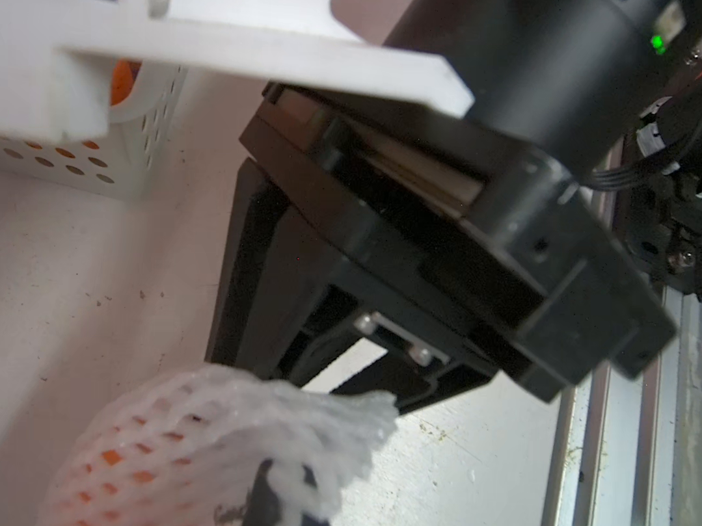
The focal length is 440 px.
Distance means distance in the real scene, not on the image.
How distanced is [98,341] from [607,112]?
0.20 metres

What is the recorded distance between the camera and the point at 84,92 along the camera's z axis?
63 millimetres

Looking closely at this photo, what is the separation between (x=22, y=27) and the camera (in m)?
0.05

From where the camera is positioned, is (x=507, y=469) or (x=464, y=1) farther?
(x=507, y=469)

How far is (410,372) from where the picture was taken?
4.79 inches

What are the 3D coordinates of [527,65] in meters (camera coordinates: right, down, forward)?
(0.032, -0.035, 0.087)

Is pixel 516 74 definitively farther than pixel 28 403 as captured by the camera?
No

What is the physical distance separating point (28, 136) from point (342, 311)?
0.222 feet

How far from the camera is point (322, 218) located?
0.09m

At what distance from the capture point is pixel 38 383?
17.6 centimetres

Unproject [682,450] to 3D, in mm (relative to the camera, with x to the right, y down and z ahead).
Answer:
(173, 93, 270)

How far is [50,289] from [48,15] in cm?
17.4

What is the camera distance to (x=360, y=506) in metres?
0.21

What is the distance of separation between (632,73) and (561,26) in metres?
0.02

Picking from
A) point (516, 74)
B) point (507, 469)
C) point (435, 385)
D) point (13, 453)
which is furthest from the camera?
point (507, 469)

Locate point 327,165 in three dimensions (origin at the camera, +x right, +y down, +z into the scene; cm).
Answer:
(-0.6, -2.0, 9.3)

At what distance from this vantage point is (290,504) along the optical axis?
0.08 m

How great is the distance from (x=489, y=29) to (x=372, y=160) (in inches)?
1.28

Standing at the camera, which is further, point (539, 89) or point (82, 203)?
point (82, 203)

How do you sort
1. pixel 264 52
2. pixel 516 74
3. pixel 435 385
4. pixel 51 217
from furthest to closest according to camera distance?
pixel 51 217, pixel 435 385, pixel 516 74, pixel 264 52

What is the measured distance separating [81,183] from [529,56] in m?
0.20

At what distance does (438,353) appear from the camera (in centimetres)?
10.9

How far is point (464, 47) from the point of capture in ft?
0.29
